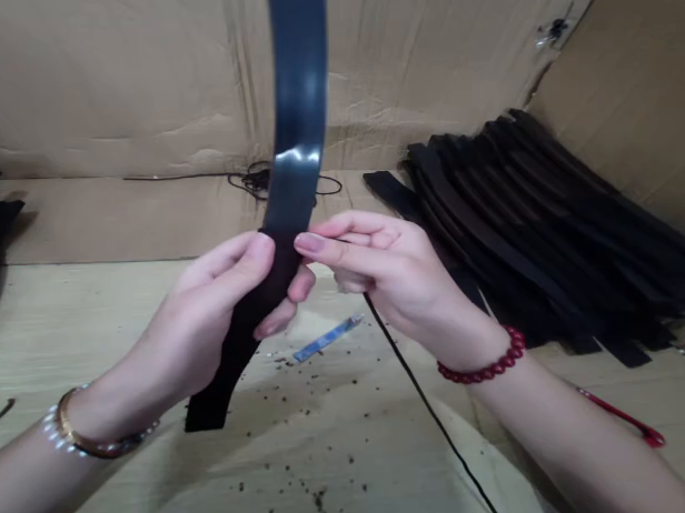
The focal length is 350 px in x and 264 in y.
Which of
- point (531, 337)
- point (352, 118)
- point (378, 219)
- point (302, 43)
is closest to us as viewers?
point (302, 43)

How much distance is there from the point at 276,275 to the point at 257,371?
0.202 meters

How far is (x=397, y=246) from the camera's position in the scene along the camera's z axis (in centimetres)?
21.2

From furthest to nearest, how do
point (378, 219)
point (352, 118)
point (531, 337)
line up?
point (352, 118), point (531, 337), point (378, 219)

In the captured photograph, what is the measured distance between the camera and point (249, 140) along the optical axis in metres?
0.509

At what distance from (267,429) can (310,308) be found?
0.155 meters

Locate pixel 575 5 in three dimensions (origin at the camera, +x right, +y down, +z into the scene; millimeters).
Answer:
(281, -402, 389)

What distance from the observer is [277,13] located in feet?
0.437

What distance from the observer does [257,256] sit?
0.585ft

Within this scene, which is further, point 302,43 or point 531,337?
point 531,337

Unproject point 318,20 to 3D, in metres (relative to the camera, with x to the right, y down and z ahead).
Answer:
(-0.010, -0.140, 0.139)

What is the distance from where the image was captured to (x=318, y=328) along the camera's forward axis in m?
0.394

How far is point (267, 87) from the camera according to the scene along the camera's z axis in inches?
17.14

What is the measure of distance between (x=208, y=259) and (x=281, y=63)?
13.6 cm

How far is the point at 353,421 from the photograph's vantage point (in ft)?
1.084

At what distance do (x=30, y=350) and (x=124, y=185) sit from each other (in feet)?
1.096

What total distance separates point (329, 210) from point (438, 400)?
13.52 inches

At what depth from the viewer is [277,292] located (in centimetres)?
20.9

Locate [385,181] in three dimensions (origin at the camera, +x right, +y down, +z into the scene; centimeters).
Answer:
(7.2, -17.0, 58.0)

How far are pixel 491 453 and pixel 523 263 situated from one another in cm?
22.7

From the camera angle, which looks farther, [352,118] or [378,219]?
[352,118]

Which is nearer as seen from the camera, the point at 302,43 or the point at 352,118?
the point at 302,43

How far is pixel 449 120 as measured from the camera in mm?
545
